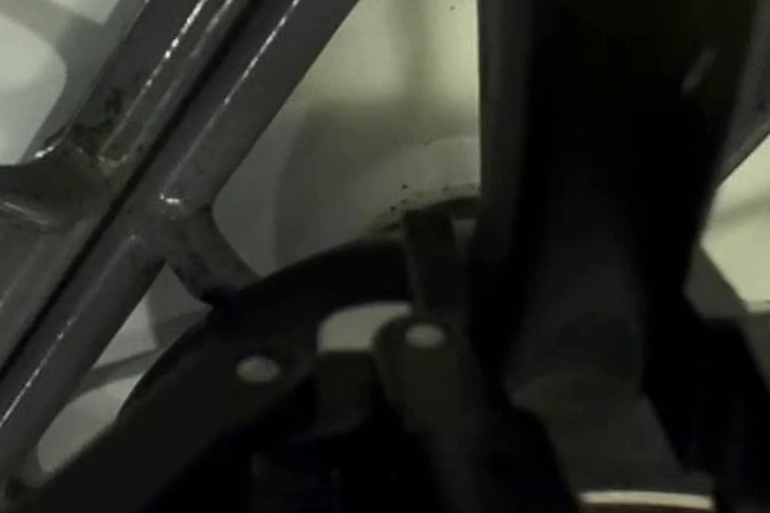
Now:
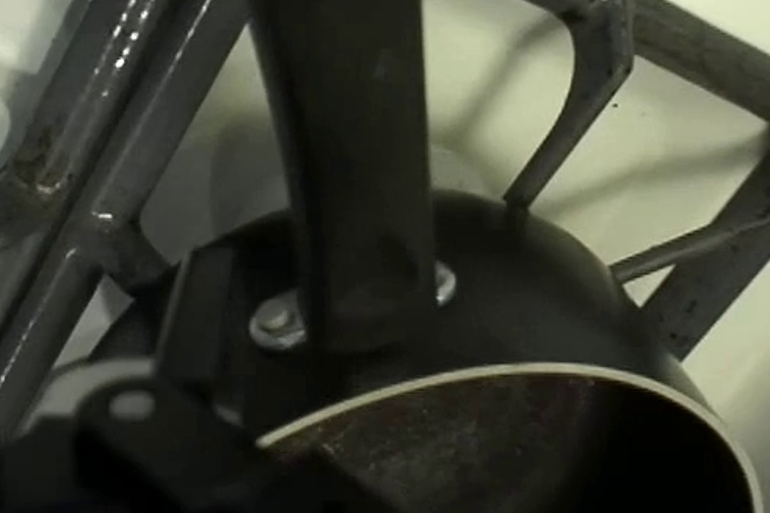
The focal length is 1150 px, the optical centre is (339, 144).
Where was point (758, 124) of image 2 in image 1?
out of view
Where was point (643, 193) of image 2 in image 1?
out of view
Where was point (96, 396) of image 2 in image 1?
on the gripper
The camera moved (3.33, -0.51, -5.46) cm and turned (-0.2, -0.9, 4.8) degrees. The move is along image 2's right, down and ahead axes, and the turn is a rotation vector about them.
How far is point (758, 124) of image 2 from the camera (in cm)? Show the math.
Same point in image 1: out of view, so can't triangulate
Depth ~ 38.8 cm
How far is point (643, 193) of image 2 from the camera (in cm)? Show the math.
Same point in image 1: out of view, so can't triangulate
Depth ~ 39.8 cm
